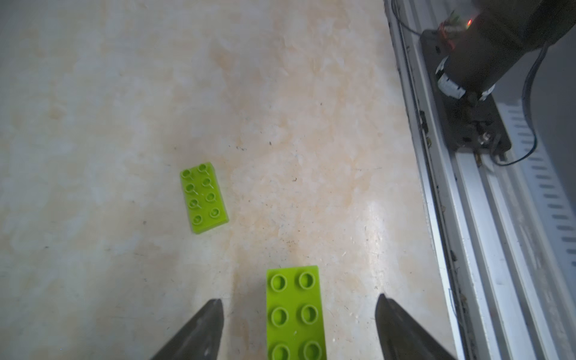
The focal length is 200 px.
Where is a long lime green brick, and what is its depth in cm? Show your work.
Location: (295, 320)
Edge pixels: (267, 317), (322, 312)
Span in the image = √((322 − 267)² + (317 − 312)²) = 55 px
True span ≈ 2.9 cm
Distance from the camera = focal length × true span / span in the image = 200 × 2.9 / 55 = 10.5 cm
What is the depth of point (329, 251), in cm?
18.6
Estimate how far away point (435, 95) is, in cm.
26.0
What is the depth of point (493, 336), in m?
0.165
